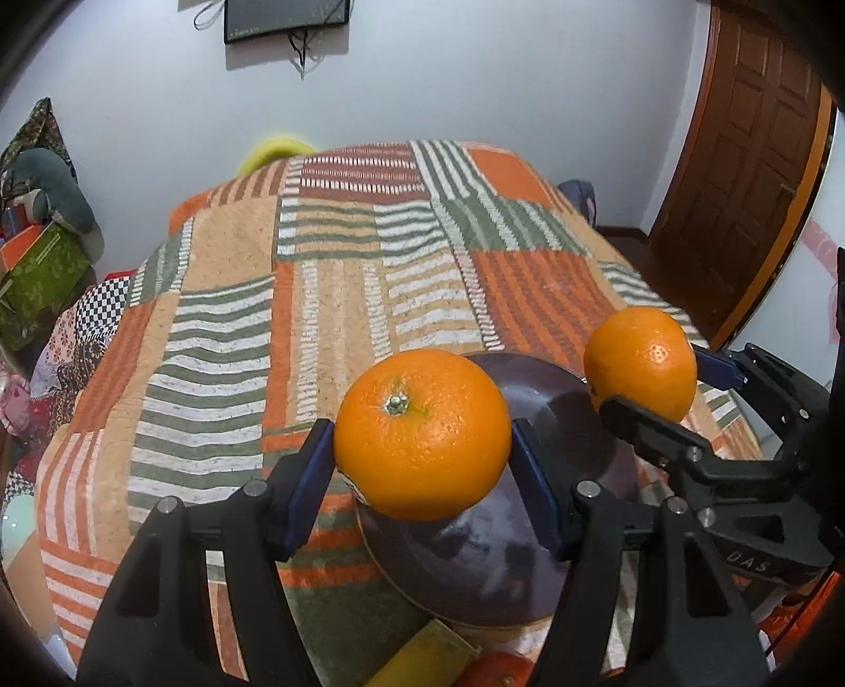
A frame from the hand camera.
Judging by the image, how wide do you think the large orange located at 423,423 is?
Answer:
5.8 cm
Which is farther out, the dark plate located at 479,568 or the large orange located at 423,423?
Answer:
The dark plate
